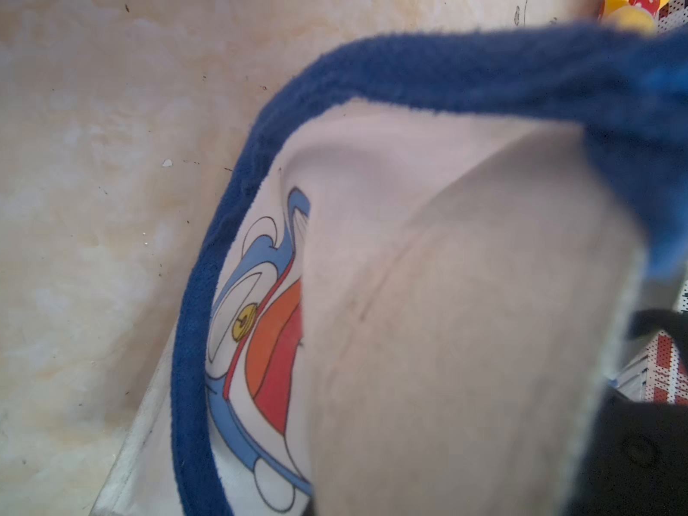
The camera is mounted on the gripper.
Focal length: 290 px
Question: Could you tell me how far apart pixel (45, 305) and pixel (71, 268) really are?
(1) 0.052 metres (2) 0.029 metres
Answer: 2

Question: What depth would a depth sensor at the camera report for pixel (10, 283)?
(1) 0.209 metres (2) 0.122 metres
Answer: 1

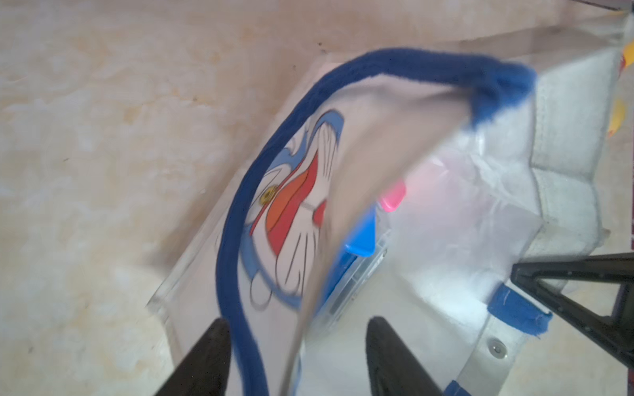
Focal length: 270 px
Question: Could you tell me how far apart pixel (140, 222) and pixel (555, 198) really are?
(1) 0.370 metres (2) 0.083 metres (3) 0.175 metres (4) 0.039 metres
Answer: 1

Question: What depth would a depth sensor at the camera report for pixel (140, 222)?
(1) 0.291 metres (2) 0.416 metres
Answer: 1

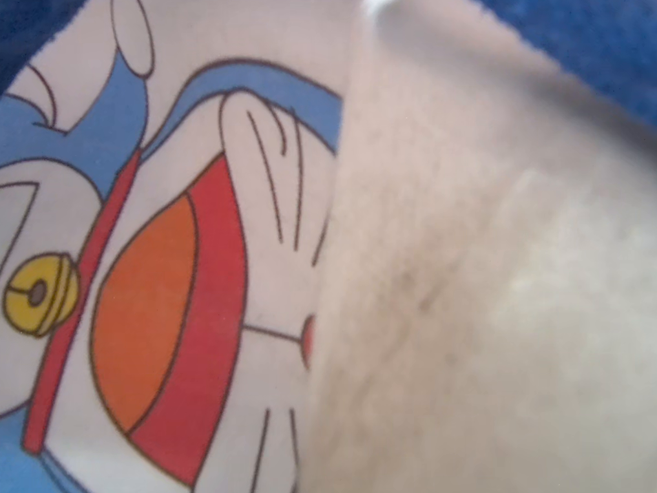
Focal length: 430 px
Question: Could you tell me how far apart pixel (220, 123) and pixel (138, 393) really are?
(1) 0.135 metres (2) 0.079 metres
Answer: 2

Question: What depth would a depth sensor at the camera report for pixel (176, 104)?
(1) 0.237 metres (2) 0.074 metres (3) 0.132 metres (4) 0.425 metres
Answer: 3

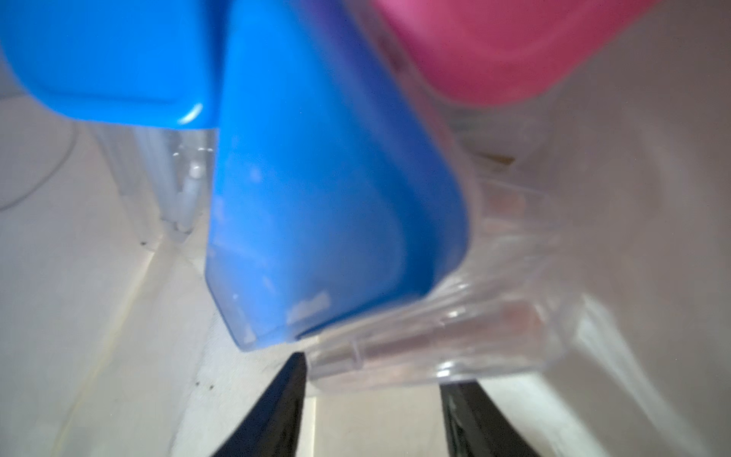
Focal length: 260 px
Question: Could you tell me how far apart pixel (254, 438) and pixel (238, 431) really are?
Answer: 0.005 metres.

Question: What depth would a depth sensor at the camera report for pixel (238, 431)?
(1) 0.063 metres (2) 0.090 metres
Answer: 1

